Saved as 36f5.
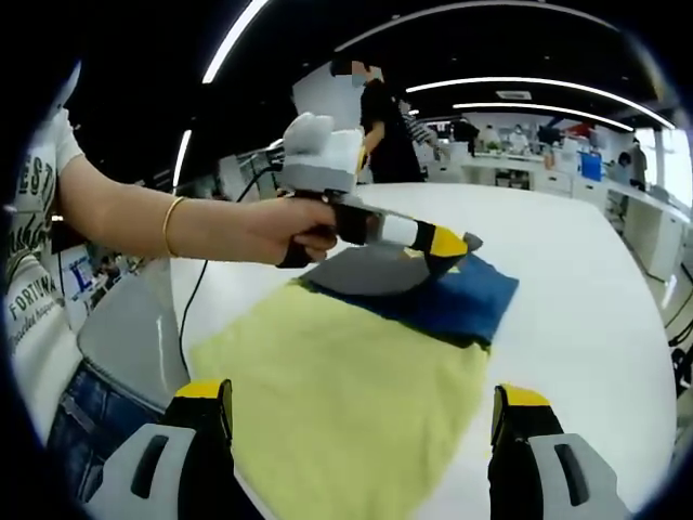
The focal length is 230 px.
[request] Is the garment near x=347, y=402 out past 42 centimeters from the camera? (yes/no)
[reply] no
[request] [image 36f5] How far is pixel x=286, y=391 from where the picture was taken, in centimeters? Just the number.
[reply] 21.2
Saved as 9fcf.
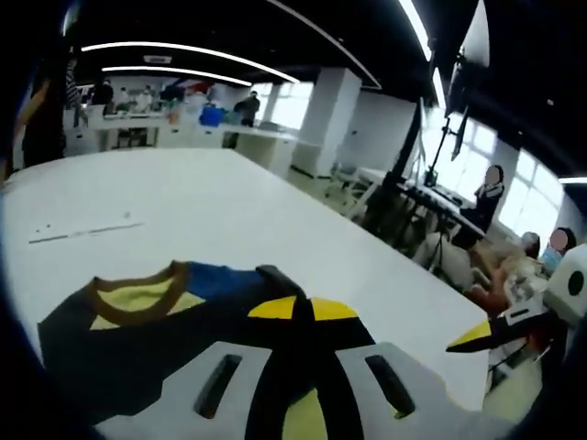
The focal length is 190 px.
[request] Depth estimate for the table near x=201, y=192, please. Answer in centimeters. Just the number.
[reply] 40.2
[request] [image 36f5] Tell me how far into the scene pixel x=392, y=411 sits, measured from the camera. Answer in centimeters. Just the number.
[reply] 17.5
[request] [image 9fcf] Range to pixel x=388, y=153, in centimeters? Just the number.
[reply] 390.9
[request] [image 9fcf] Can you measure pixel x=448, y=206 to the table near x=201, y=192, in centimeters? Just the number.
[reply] 61.0
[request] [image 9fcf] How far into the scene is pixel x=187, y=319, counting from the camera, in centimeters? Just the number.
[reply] 14.5
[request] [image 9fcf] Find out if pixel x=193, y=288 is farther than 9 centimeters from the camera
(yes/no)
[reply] yes
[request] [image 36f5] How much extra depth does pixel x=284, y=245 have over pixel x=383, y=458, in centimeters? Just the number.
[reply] 5.2
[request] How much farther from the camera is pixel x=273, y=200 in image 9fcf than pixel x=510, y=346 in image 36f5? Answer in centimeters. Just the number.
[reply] 27.9
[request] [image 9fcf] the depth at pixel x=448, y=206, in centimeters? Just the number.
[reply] 39.8
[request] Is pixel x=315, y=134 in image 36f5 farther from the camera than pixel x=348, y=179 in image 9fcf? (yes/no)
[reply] no
